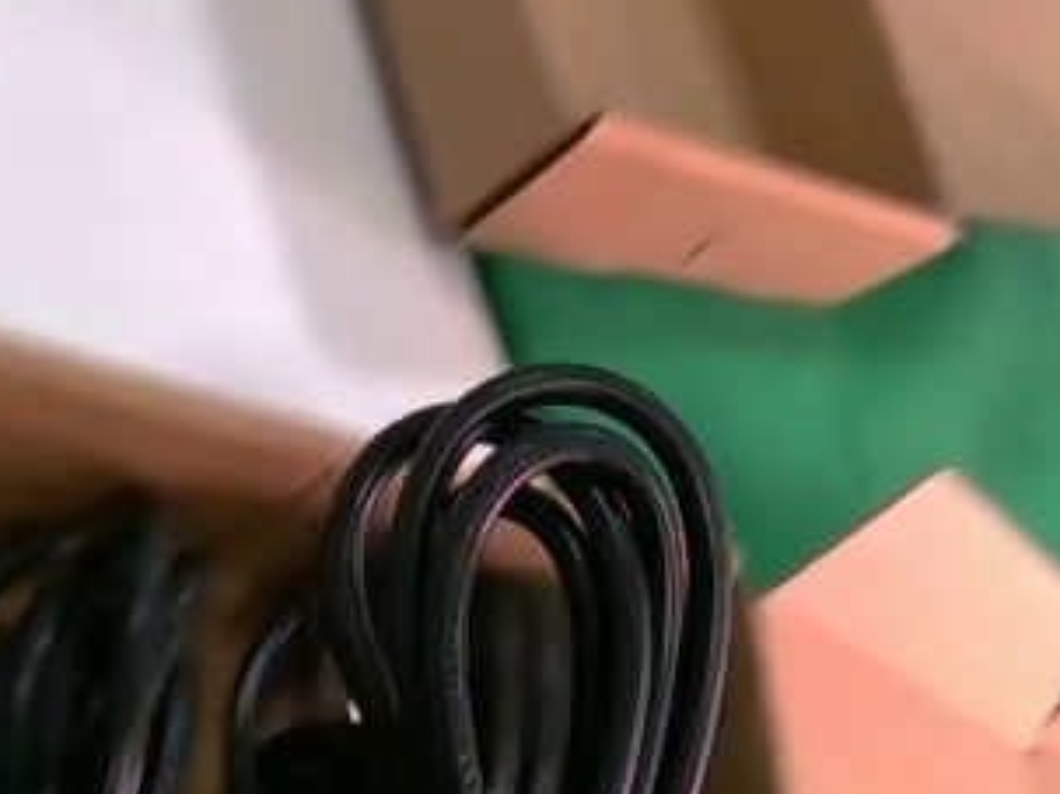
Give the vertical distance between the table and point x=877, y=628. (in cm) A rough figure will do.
Its height is 2 centimeters.

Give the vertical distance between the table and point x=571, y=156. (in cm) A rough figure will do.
Its height is 5 centimeters.

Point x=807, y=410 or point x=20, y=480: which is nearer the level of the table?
It's point x=807, y=410.

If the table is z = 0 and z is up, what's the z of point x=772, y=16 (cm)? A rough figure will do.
Its height is 2 centimeters.

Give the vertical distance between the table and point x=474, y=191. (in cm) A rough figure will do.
Its height is 2 centimeters.

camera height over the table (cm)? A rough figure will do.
The camera is at 23 centimeters.

